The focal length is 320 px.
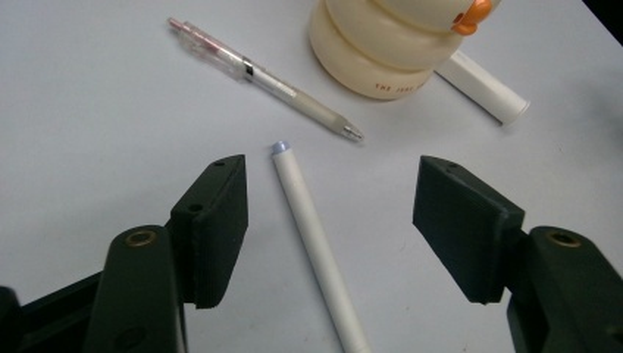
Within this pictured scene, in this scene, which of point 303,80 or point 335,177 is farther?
point 303,80

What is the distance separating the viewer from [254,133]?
0.641ft

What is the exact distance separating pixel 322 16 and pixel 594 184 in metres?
0.29

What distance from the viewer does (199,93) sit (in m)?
0.19

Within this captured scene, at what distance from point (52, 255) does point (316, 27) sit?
19.9 centimetres

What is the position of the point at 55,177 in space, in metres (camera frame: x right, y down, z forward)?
(-0.120, 0.001, 0.149)

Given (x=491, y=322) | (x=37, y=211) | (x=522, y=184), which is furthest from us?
(x=522, y=184)

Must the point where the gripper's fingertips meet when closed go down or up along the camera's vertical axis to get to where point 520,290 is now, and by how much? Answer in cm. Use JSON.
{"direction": "down", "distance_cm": 1.9}

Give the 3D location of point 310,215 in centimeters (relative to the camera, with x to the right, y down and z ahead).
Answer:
(0.0, 2.2, 17.9)

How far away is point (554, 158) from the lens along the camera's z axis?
288 mm

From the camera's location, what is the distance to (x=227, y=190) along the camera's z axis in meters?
0.09

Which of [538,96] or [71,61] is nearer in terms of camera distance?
[71,61]

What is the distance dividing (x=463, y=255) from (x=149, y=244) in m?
0.08

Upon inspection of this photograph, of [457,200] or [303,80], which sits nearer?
[457,200]

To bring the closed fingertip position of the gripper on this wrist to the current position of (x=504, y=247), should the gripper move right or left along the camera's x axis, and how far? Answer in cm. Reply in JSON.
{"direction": "right", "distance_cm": 3.6}

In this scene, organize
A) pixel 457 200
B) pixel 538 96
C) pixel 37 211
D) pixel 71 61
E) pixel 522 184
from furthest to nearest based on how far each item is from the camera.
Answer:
pixel 538 96 > pixel 522 184 > pixel 71 61 > pixel 37 211 > pixel 457 200

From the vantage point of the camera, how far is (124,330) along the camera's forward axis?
0.162 ft

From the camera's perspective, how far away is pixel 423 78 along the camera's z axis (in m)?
0.23

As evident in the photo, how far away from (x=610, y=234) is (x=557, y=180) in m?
0.06

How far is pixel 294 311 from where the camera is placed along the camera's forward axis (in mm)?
160

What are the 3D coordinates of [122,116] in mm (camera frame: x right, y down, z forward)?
(-102, -32, 172)

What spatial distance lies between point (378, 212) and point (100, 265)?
150mm

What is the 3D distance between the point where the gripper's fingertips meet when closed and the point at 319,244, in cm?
6.8

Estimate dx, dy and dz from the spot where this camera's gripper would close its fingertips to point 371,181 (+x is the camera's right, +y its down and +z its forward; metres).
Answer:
(0.029, -0.003, 0.097)

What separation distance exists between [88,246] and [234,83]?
122 mm

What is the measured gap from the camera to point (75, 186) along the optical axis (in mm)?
150

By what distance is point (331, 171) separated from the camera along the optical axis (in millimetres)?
202
